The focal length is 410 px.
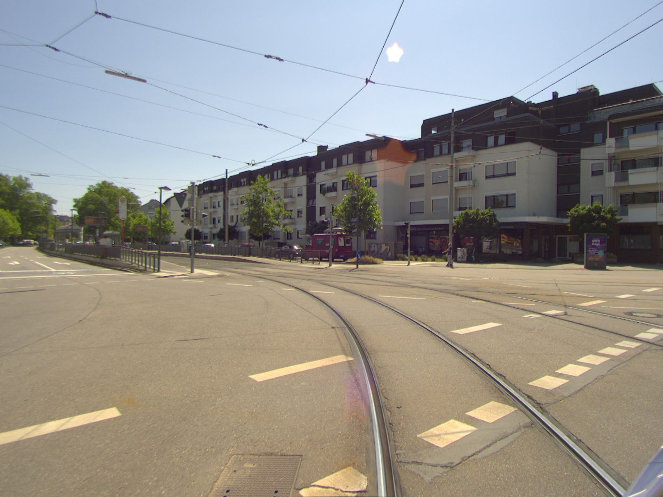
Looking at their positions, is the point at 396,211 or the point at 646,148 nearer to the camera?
the point at 646,148

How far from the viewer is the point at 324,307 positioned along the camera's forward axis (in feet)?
32.1

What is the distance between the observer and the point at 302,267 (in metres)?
25.1

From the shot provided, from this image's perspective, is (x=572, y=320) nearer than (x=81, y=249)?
Yes

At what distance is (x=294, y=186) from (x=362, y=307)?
47641 mm

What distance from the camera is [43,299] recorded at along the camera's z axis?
458 inches

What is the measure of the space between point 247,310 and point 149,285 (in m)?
7.60

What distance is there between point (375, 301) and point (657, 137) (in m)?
33.3

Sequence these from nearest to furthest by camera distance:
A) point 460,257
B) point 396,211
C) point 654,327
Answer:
point 654,327
point 460,257
point 396,211

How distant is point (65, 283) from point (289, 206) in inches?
1636

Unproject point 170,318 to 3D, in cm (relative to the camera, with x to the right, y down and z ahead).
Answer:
(-326, 137, 850)

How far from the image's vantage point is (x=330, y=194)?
49.0m

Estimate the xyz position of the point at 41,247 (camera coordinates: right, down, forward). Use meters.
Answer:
(-47.12, -0.18, 68.42)

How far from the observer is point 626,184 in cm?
3410

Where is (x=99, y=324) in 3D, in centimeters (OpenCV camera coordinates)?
(-434, 137, 787)

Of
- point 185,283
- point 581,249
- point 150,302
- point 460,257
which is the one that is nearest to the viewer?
point 150,302

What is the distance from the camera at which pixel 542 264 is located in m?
29.0

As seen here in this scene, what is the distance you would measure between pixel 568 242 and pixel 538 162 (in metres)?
8.15

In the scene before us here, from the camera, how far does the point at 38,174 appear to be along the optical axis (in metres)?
44.5

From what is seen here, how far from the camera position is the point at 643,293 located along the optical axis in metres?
12.6

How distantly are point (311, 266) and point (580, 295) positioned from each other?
642 inches

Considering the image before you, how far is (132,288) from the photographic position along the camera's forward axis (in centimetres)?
1428

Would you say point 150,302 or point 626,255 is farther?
point 626,255
